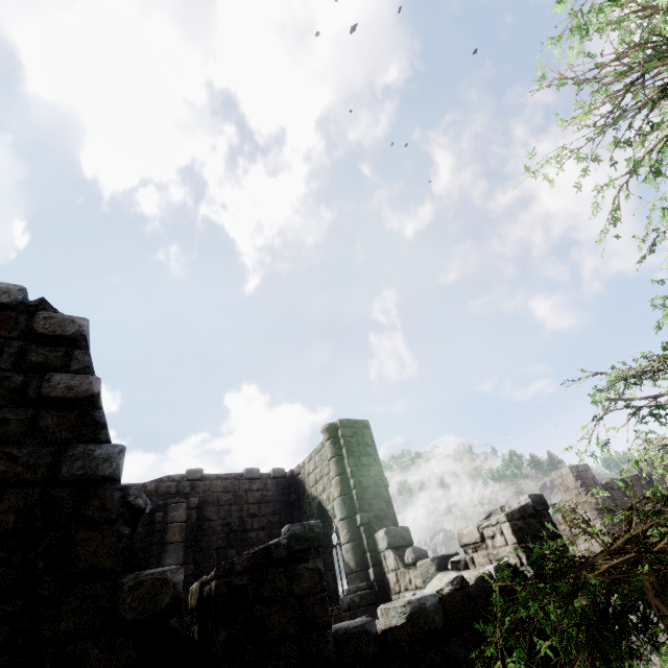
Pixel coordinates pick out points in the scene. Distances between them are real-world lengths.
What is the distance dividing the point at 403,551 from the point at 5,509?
852 centimetres

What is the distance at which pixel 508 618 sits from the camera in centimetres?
230

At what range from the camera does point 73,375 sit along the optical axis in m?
4.48

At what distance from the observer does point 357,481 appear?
1041cm

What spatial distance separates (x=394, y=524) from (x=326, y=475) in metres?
3.08

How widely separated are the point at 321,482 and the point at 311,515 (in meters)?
1.46

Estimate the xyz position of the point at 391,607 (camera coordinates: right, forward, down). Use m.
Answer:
(0.84, 4.86, 3.99)

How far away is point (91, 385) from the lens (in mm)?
4512

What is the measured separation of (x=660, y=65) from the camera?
1945 millimetres

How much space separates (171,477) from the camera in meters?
12.6

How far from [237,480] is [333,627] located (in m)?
10.3

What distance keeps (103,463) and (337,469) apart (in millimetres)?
7895

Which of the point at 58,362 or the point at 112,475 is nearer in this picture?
the point at 112,475

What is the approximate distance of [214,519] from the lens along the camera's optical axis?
40.8ft

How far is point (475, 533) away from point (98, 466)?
643 cm

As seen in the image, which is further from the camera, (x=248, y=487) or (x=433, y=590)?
(x=248, y=487)

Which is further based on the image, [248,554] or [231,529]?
[231,529]

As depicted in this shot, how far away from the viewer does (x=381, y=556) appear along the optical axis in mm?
9055

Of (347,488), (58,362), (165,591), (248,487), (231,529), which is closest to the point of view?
(165,591)

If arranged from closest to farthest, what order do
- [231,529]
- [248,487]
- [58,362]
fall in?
[58,362] < [231,529] < [248,487]

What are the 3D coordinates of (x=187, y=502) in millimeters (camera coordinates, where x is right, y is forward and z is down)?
(-5282, 12031, 6072)

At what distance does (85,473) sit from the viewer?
3930mm

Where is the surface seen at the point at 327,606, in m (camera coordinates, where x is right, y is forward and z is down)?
(-0.08, 3.91, 3.20)
